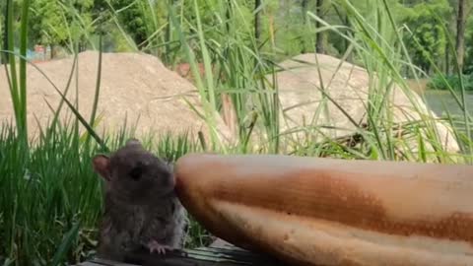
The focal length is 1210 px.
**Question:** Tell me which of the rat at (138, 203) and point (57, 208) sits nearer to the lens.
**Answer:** The rat at (138, 203)

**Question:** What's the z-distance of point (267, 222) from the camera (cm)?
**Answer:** 81.4 cm

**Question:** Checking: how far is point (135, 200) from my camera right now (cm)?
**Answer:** 89.8 cm

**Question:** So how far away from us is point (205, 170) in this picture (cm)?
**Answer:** 85.3 cm

